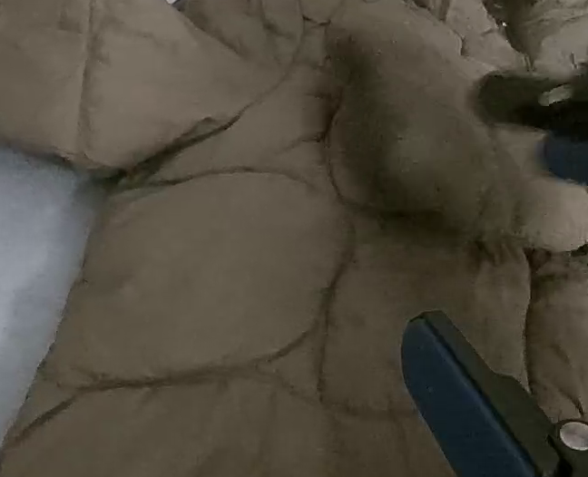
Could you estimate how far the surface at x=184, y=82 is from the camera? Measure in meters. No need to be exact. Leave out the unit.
0.26

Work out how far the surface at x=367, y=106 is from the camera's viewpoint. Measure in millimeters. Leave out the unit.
290

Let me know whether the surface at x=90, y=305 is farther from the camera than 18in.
no

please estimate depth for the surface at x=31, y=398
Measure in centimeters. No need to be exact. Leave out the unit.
18

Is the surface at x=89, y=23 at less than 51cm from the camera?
yes

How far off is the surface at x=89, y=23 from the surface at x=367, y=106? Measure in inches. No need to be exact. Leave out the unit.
6

